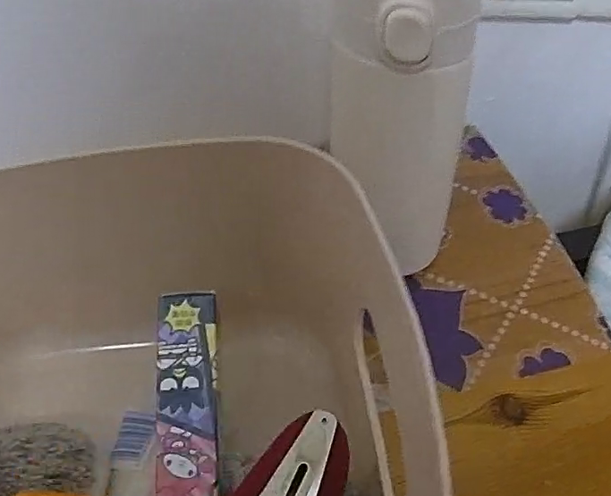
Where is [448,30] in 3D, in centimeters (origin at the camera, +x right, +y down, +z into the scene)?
(5.9, -8.5, 23.7)

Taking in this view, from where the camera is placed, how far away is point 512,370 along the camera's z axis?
0.30m

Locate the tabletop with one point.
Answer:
[547,444]

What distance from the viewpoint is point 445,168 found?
0.29 meters

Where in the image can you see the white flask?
[404, 69]

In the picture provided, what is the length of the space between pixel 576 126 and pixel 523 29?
0.298ft

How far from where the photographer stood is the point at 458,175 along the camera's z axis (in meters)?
0.38

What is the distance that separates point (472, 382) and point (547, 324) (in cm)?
5.6

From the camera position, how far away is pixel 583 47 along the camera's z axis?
14.86 inches

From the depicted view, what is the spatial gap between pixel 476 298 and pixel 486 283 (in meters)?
0.01

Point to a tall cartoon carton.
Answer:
[188,426]

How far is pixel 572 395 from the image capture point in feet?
0.94

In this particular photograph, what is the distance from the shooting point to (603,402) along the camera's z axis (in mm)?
284

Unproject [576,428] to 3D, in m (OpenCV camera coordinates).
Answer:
(0.132, 0.078, 0.275)

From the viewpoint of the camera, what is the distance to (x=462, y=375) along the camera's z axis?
0.29 meters

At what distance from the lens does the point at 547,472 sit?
26.1 cm
